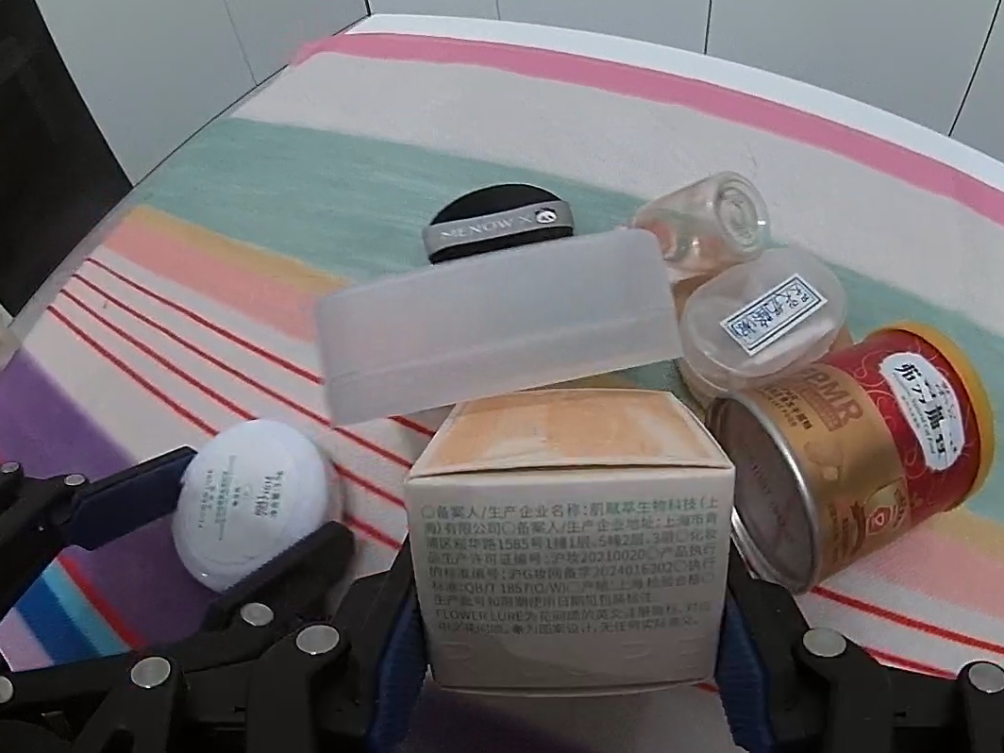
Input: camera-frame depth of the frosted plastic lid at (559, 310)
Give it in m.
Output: Its depth is about 0.112 meters.
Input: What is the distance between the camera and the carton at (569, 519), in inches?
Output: 3.4 inches from the camera.
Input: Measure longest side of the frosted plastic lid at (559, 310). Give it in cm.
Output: I make the frosted plastic lid at (559, 310) about 7.6 centimeters.
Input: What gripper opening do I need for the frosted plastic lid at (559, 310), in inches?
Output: Something like 1.1 inches.
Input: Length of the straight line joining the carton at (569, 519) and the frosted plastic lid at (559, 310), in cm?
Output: approx 4.3 centimeters
